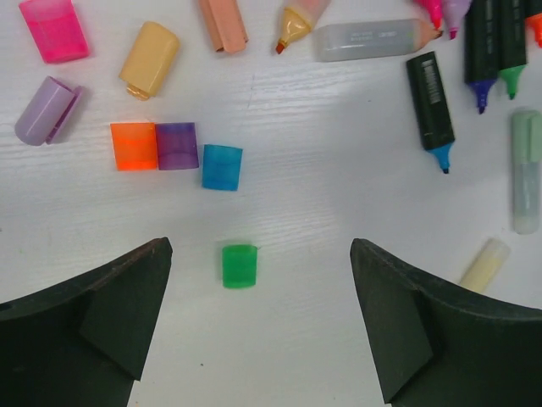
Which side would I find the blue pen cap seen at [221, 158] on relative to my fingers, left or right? Left.
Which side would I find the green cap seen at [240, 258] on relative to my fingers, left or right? Left.
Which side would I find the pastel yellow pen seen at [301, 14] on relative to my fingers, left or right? Right.
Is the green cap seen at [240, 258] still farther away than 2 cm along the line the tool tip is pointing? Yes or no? Yes.
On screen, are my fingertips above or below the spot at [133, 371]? Above.
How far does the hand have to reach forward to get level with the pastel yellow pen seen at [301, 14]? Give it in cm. 15.5 cm.
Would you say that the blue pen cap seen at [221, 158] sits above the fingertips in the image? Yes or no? Yes.
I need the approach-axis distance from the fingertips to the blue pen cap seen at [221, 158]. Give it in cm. 8.7 cm.
